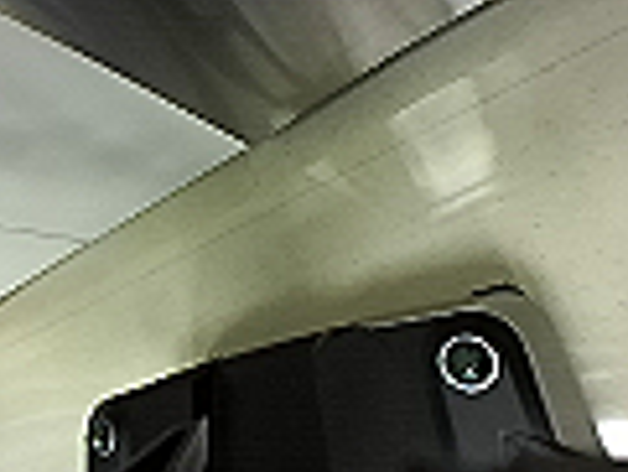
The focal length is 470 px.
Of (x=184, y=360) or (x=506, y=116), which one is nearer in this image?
(x=506, y=116)

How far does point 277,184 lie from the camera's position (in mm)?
939

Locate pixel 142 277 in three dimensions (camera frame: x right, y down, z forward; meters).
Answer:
(-0.404, 0.098, 1.086)

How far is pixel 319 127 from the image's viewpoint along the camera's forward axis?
2.994 ft

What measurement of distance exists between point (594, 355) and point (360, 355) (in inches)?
14.46

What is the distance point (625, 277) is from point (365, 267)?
0.374 m

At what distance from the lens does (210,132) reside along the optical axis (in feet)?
2.606

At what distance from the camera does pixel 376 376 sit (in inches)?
19.73

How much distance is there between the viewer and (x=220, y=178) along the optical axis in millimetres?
1014

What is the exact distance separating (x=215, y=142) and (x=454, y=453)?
0.615 meters

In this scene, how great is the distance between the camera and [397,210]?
0.822 m

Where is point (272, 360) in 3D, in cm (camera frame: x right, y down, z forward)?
(-5.6, 16.8, 63.1)

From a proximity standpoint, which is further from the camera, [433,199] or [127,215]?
[127,215]

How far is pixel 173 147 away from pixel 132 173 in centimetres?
10.6

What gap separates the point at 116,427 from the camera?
672 mm

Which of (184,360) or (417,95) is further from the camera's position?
(184,360)

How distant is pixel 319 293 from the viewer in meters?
0.863

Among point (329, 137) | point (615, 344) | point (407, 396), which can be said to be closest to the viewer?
point (407, 396)

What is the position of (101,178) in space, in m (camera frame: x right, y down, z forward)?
(-0.388, -0.104, 0.836)

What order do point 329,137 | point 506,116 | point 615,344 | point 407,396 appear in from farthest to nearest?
point 329,137 → point 506,116 → point 615,344 → point 407,396

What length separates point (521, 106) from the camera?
75.6 centimetres

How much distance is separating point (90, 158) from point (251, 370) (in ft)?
1.489

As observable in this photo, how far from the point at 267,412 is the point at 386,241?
1.182ft
